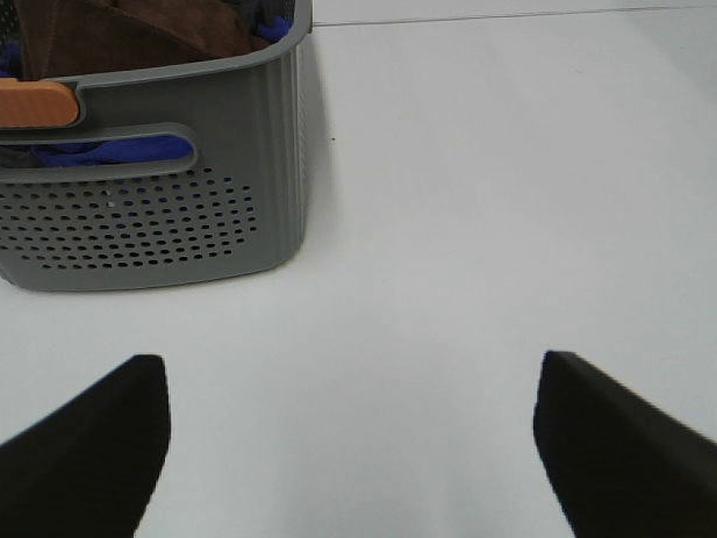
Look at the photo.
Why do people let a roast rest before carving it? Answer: Resting lets the juices settle back into the meat so that fewer run out when it is cut.
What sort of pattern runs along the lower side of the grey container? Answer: It has neat rows of small oval holes.
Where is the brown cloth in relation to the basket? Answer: The brown cloth is inside the basket.
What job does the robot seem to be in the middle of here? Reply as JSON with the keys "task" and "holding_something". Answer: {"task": "probably handling laundry or cloths from a basket", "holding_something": false}
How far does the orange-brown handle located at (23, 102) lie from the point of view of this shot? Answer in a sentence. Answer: The orange-brown handle located at (23, 102) sits about 278 mm away.
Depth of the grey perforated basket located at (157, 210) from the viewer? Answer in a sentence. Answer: It's about 362 mm away.
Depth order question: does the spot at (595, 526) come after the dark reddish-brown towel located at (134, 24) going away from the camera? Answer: no
